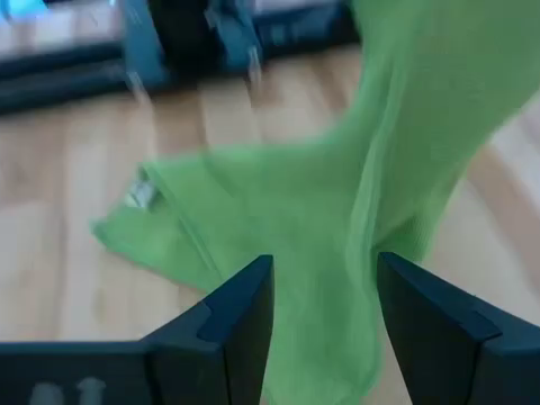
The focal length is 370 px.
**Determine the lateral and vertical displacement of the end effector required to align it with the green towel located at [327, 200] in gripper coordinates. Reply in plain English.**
Shift 0.016 metres right and 0.030 metres down.

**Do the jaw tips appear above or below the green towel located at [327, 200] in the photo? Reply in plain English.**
The jaw tips appear below the green towel located at [327, 200] in the photo.

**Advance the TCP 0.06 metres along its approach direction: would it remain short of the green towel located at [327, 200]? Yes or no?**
Yes

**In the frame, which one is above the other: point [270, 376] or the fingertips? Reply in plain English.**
In the frame, the fingertips are above point [270, 376].

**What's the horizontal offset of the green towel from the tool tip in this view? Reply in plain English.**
Approximately 0.016 metres right.

